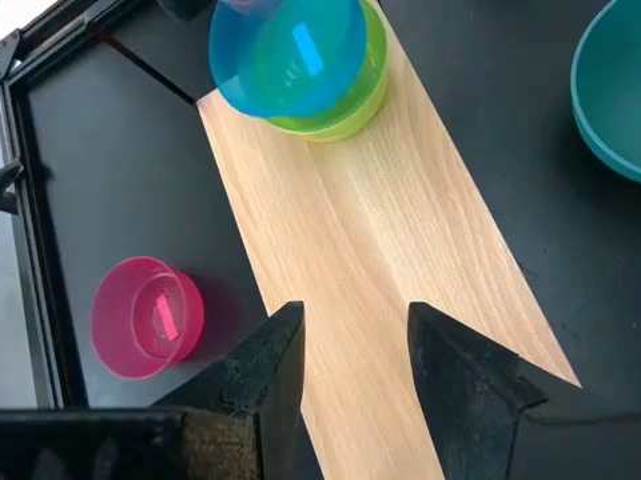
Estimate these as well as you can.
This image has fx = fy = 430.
camera-to-point x=156, y=346 distance: 455 mm.
camera-to-point x=180, y=76 distance: 509 mm.
camera-to-point x=580, y=170 distance: 347 mm.
camera-to-point x=186, y=276 distance: 449 mm.
camera-to-point x=508, y=227 distance: 357 mm.
camera-to-point x=327, y=163 distance: 376 mm.
point x=263, y=162 z distance from camera: 399 mm.
point x=156, y=346 → point x=580, y=170 length: 431 mm.
